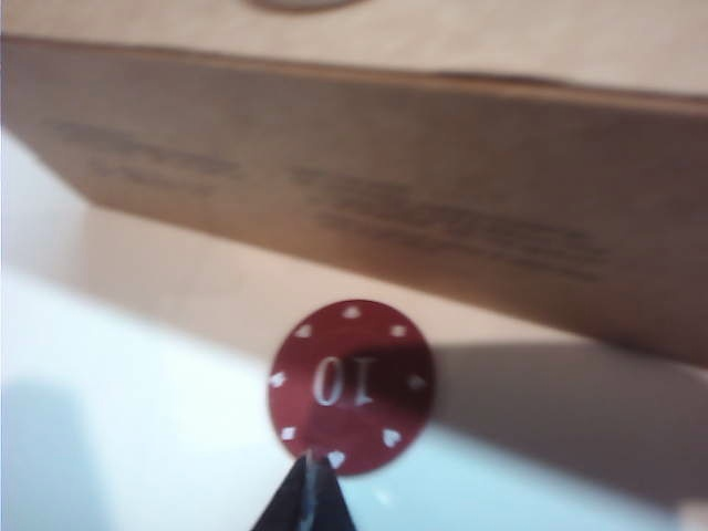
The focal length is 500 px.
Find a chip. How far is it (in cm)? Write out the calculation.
Position in the image: (351, 385)
Endpoints: (277, 354), (428, 417)
Size in pixels = √((428 − 277)² + (417 − 354)²) = 164 px
Actual size ≈ 3.8 cm
Depth = focal length × actual size / size in pixels = 500 × 3.8 / 164 = 11.6 cm
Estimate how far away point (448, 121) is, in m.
0.06
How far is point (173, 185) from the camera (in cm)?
11.7
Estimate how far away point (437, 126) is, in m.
0.06
